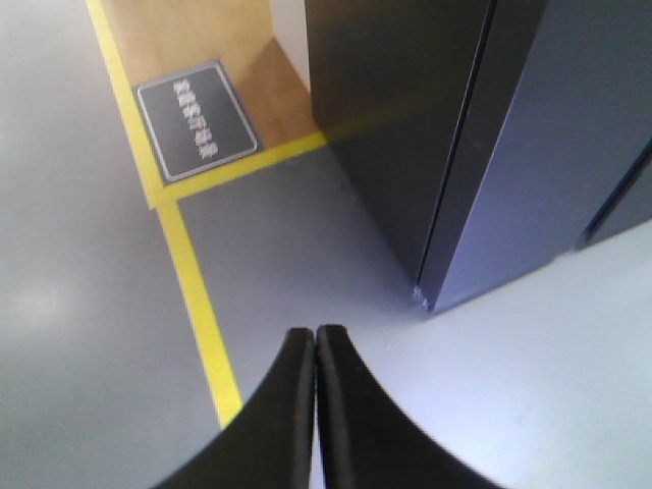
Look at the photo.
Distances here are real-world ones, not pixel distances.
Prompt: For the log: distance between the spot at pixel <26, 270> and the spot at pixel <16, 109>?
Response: Somewhere around 591mm.

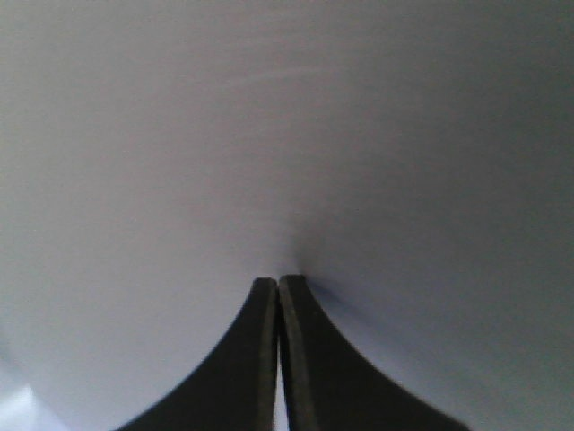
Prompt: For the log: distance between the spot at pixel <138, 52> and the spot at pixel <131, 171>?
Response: Somewhere around 48mm.

